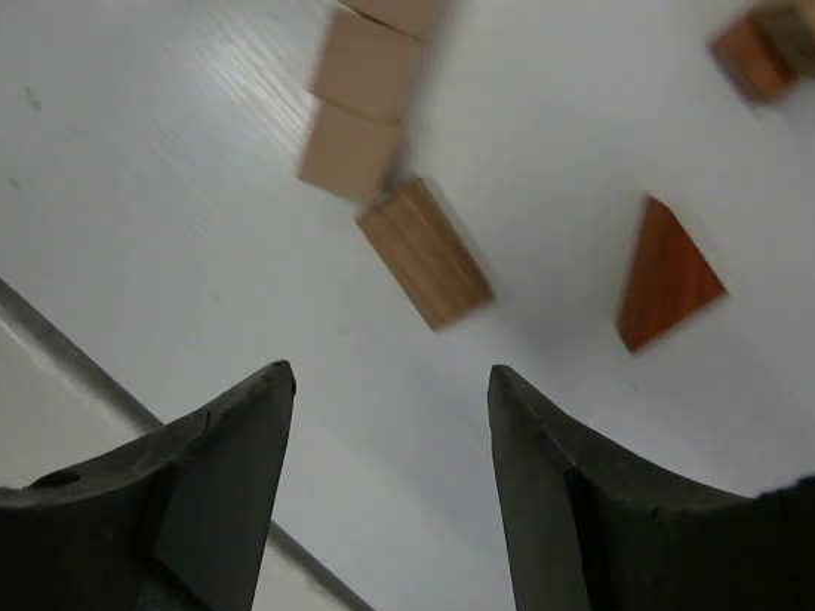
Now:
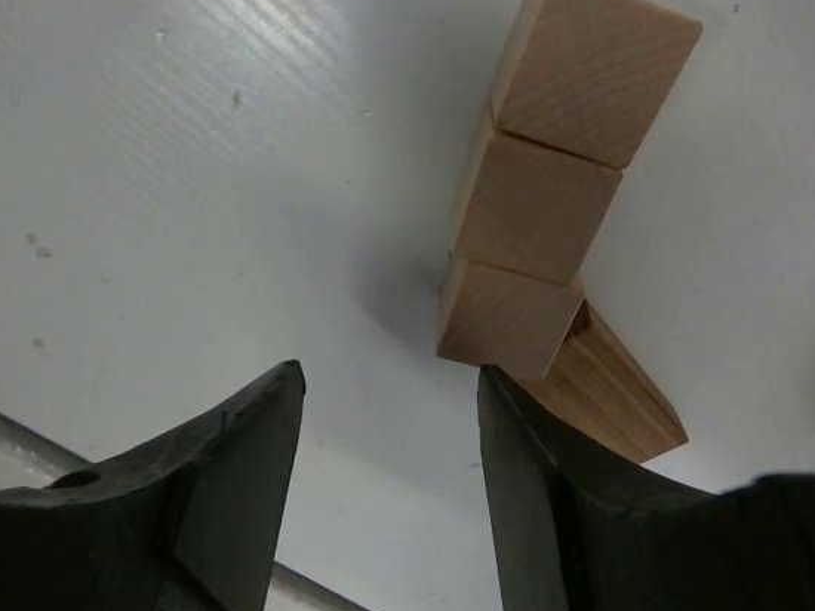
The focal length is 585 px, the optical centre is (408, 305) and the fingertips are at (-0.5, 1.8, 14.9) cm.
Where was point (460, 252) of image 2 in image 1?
[318, 93]
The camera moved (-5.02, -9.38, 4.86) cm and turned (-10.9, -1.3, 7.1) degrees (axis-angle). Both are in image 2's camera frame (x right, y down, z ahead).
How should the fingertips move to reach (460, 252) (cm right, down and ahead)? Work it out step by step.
Match in image 1: (318, 93)
Lens distortion: small
Corrected for the turn = (318, 93) rotated by (10.9, 1.3, -7.1) degrees = (289, -29)
Parallax in y = -29 - 252 = -281 px
Pixels from centre = -29 - 305 = -334 px
Depth = (focal length * move down - pixels from centre * move ahead) / parallax = (585 * (-9.38) - (-334) * 4.86) / (-281) = (-5487.3 - (-1623.24)) / (-281) = -3864.06 / (-281) = 13.8 cm
Right of the camera = (x - centre x) * depth / focal length = (460 - 408) * 13.8 / 585 = 1.2 cm
Down from the camera = (y - centre y) * depth / focal length = (252 - 305) * 13.8 / 585 = -1.3 cm
Offset = (right, down, depth) - fingertips = (1.2, -1.3, 13.8) - (-0.5, 1.8, 14.9) = (1.7, -3.1, -1.1) cm
Between the fingers? no
